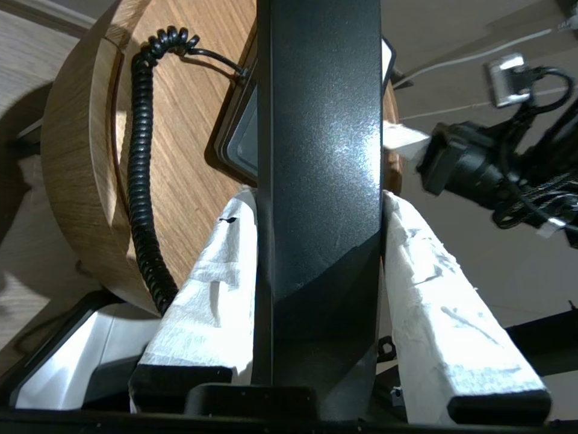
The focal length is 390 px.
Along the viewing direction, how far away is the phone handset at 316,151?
approx. 9.5 cm
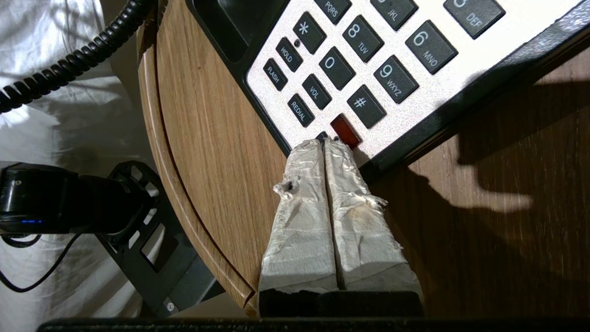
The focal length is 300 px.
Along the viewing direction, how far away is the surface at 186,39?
approx. 23.1 cm
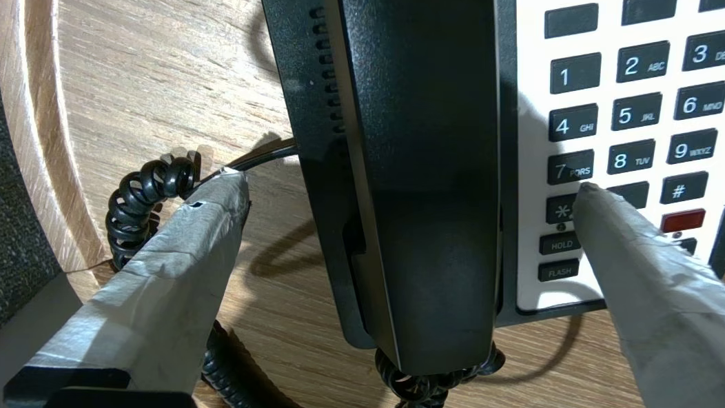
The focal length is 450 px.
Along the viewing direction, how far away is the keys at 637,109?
approx. 13.6 cm
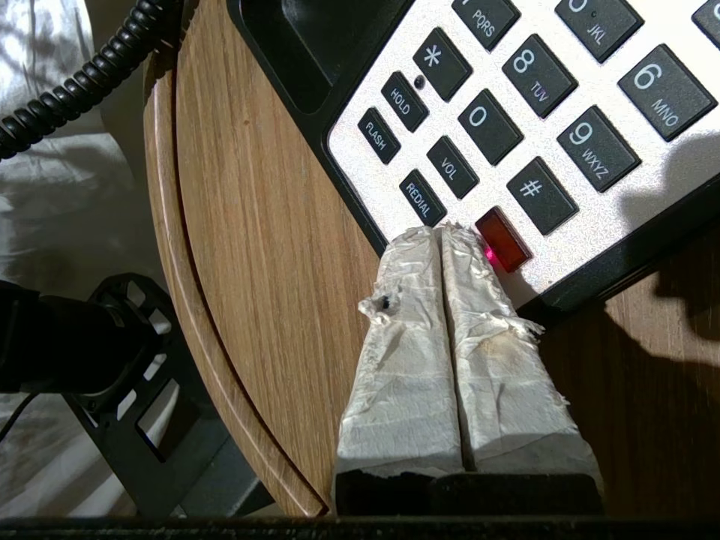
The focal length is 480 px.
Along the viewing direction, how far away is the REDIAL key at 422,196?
approx. 12.8 cm
